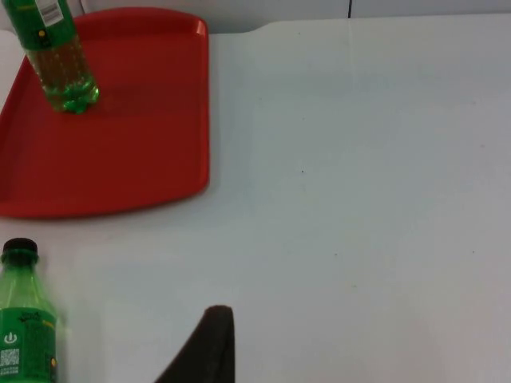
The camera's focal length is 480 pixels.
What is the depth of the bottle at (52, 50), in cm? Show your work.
Real size ≈ 6.0 cm
Edges: (29, 61), (78, 40)
Size in the image = √((78 - 29)² + (61 - 40)²) = 53 px
Depth = focal length · real size / size in the image = 480 · 6.0 / 53 = 54.3 cm
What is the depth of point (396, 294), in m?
0.43
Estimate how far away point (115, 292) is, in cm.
44.8
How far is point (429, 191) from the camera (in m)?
0.50
